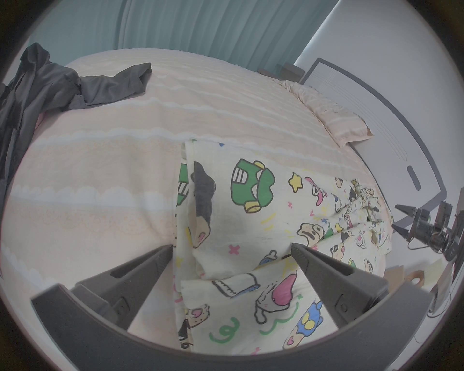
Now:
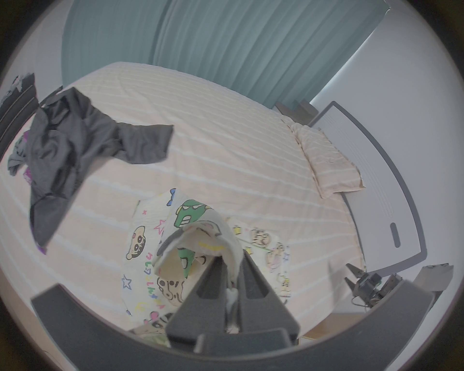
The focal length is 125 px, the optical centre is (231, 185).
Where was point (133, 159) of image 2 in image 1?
[93, 98]
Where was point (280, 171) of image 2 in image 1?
[294, 115]
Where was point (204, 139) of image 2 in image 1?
[195, 78]
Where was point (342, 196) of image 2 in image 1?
[352, 148]
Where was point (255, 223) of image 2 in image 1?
[301, 164]
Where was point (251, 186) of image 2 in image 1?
[274, 122]
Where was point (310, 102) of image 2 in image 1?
[294, 64]
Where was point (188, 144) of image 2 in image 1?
[175, 81]
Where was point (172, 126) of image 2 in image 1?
[148, 65]
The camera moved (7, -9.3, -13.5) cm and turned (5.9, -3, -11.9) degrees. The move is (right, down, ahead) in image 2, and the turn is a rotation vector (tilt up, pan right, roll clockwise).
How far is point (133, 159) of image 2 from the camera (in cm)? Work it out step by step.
Match in image 1: (93, 98)
Lens distortion: too large to triangulate
Depth by eye ≈ 26.2 cm
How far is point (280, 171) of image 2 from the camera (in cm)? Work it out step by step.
Match in image 1: (294, 115)
Lens distortion: too large to triangulate
Depth by eye ≈ 51.7 cm
